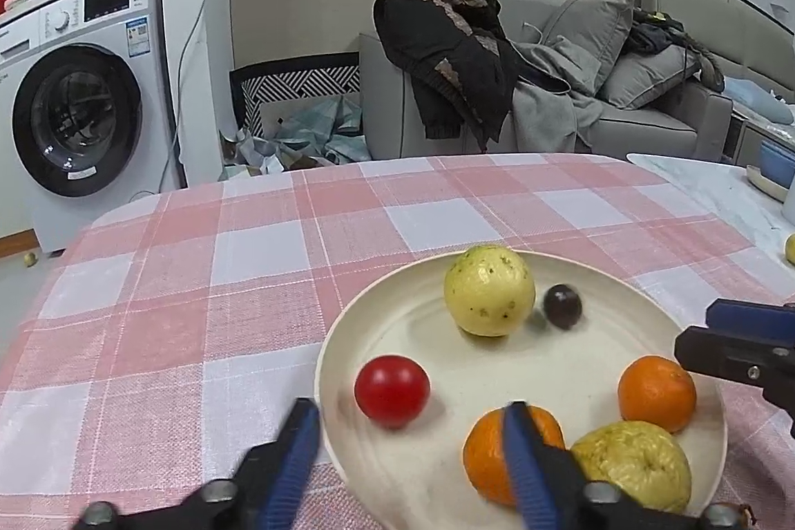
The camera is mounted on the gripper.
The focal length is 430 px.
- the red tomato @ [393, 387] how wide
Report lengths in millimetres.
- 31 mm
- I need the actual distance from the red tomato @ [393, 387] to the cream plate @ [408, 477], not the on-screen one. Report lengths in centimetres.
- 3.8 cm
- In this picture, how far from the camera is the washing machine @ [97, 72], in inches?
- 32.3 in
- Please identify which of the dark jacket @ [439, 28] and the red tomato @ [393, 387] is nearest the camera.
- the red tomato
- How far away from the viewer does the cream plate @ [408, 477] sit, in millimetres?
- 164 mm
